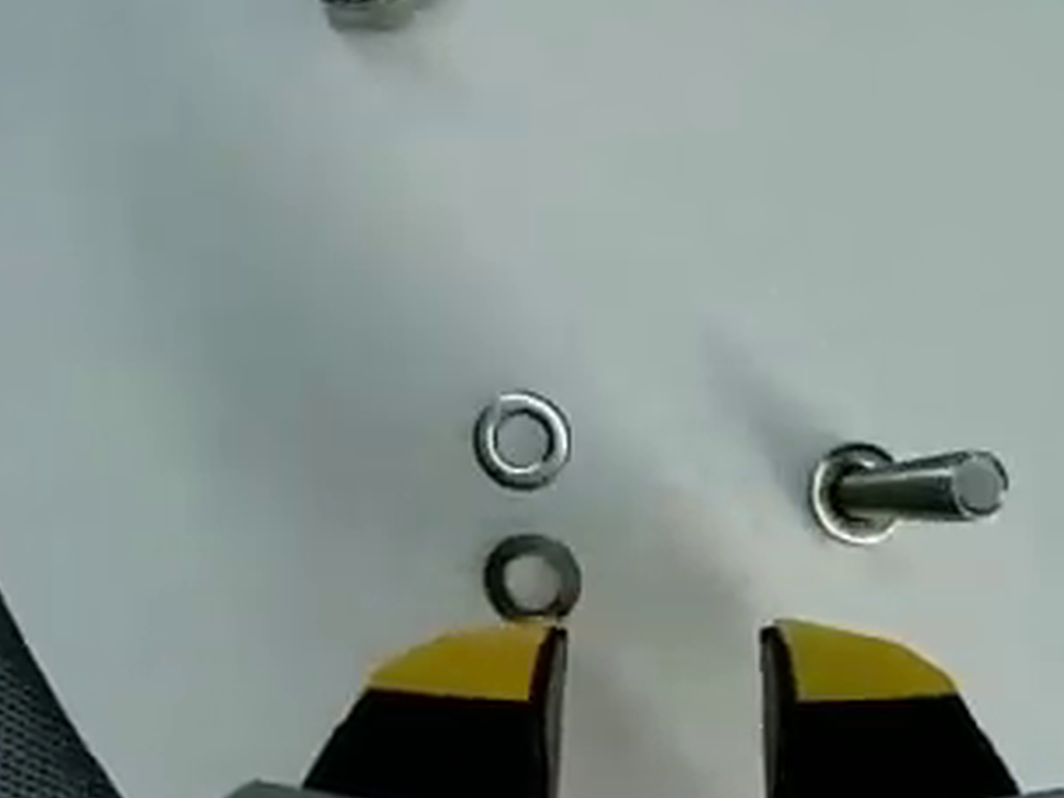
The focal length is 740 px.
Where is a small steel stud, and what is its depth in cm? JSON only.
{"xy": [904, 495], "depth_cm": 11.3}
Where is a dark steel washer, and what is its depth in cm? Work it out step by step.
Pixel: (533, 575)
Opposite edges: (484, 579), (579, 579)
Size in the image = 579 - 484 = 95 px
True size ≈ 2.0 cm
Depth = focal length * true size / size in the image = 740 * 2.0 / 95 = 15.6 cm
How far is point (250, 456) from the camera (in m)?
0.15
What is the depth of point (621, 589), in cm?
14.5
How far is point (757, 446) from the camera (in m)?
0.15
